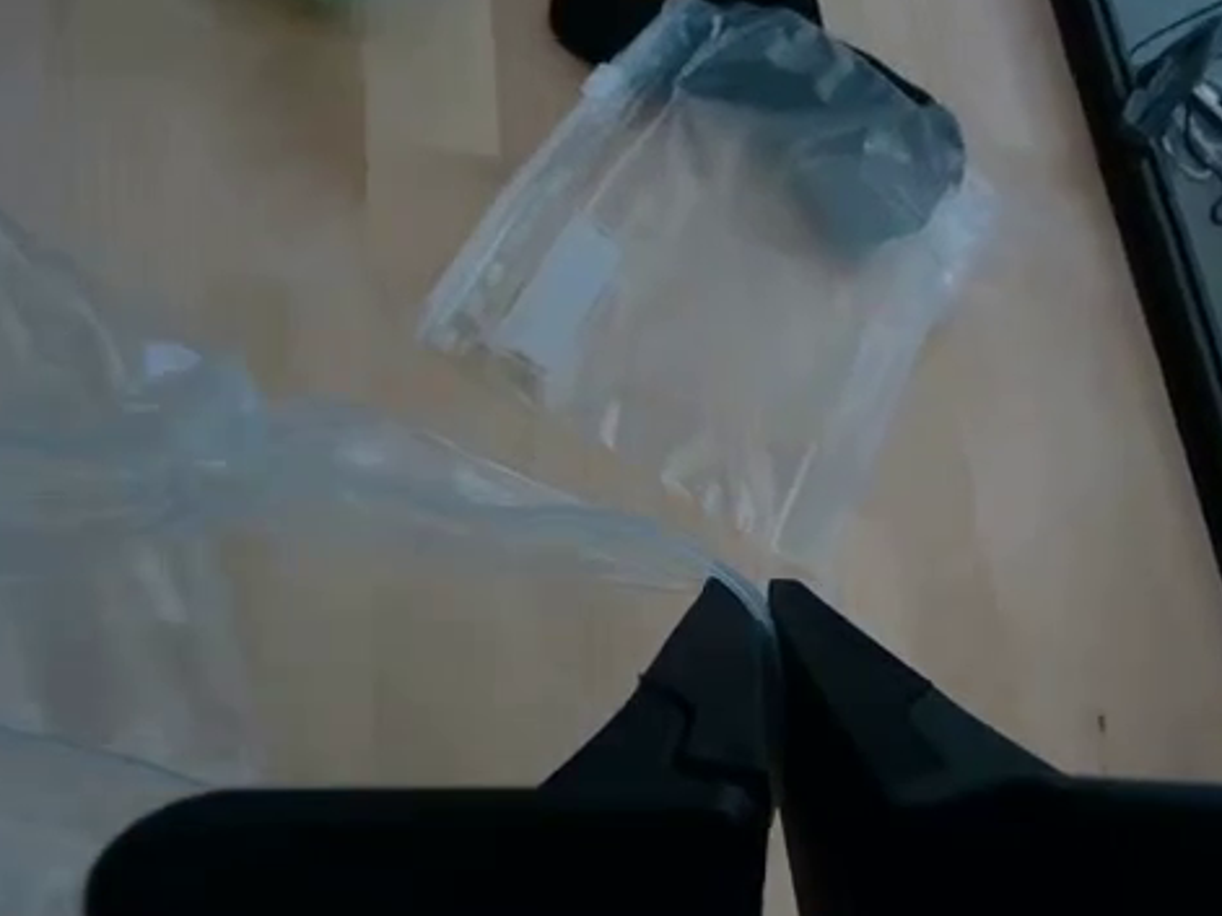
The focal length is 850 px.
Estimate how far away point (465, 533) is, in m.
0.24
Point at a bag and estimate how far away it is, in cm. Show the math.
Location: (699, 284)
Opposite edges: (616, 450), (855, 52)
Apparent size = √((855 - 616)² + (450 - 52)²) = 464 px
True size ≈ 16.0 cm
Distance from the camera = focal length · true size / apparent size = 850 · 16.0 / 464 = 29.3 cm
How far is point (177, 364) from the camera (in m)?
0.22
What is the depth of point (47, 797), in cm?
18.4
